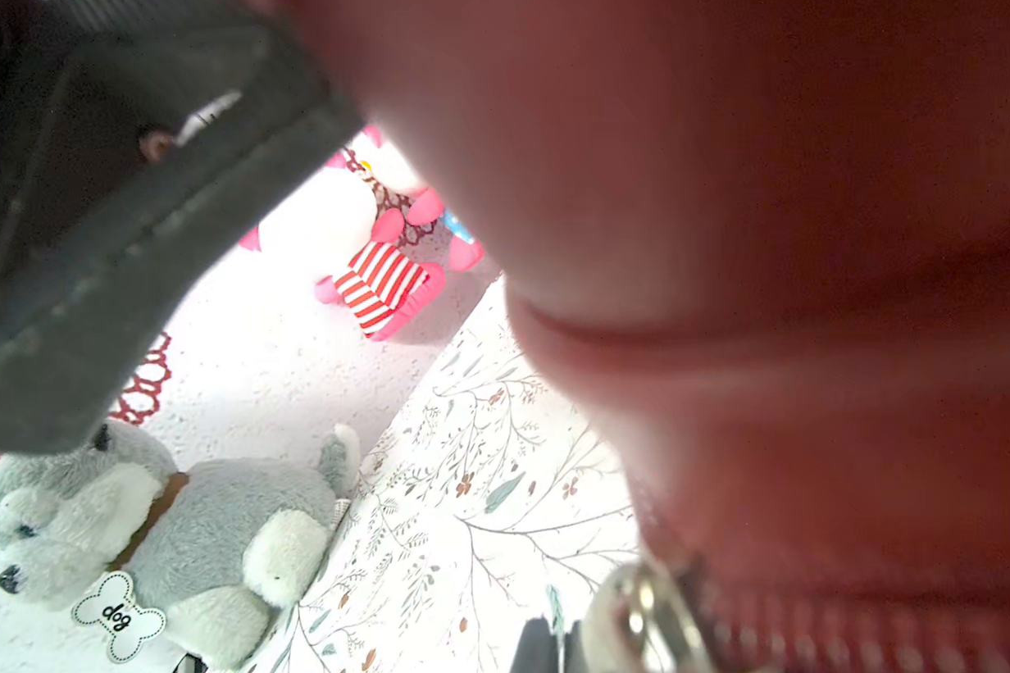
1. How wide is the leg located at (219, 623) where the fingers would close on it?
6.3 cm
